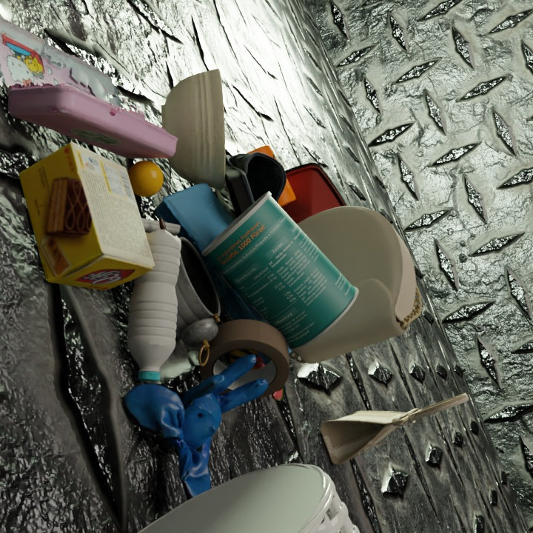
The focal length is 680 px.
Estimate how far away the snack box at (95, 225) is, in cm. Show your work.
Edge pixels: (64, 145), (105, 289)
True size ≈ 13.0 cm
Apparent size = √((105 - 64)² + (289 - 145)²) = 150 px
Depth = focal length · true size / apparent size = 680 · 13.0 / 150 = 58.9 cm
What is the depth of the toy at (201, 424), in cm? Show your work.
Edge pixels: (149, 430), (254, 354)
True size ≈ 11.9 cm
Apparent size = √((254 - 149)² + (430 - 354)²) = 130 px
Depth = focal length · true size / apparent size = 680 · 11.9 / 130 = 62.2 cm
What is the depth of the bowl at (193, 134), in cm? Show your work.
Edge pixels: (210, 70), (215, 188)
True size ≈ 15.0 cm
Apparent size = √((215 - 210)² + (188 - 70)²) = 118 px
Depth = focal length · true size / apparent size = 680 · 15.0 / 118 = 86.4 cm
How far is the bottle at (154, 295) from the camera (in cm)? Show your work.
Edge pixels: (157, 229), (149, 382)
True size ≈ 14.1 cm
Apparent size = √((157 - 149)² + (382 - 229)²) = 153 px
Depth = focal length · true size / apparent size = 680 · 14.1 / 153 = 62.7 cm
